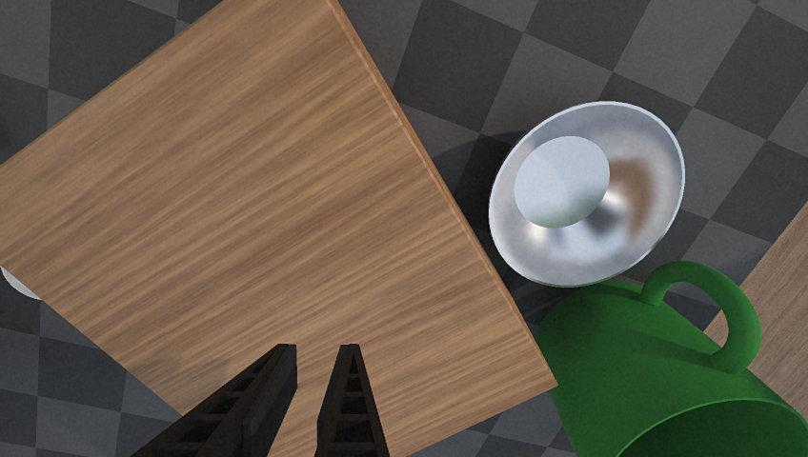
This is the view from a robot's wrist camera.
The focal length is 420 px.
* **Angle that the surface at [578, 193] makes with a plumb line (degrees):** 90
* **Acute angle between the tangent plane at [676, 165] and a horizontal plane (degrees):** 78
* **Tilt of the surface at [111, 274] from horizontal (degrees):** 0
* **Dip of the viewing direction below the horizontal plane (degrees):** 65
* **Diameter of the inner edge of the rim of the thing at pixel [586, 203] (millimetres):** 82
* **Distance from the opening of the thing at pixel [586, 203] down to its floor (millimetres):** 26
